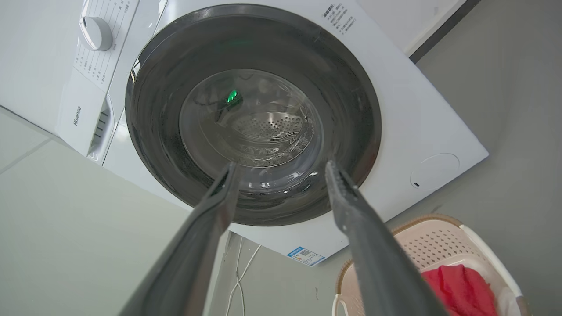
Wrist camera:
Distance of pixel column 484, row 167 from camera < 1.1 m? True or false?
true
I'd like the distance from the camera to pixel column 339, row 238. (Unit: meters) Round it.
Somewhere near 0.68 m.
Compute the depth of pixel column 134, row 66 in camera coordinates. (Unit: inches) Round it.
It's roughly 14 in from the lens.
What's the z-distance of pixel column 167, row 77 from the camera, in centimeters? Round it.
37 cm.
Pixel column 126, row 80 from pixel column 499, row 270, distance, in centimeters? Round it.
I get 71 cm.
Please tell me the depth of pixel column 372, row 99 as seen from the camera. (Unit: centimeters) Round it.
36 cm.
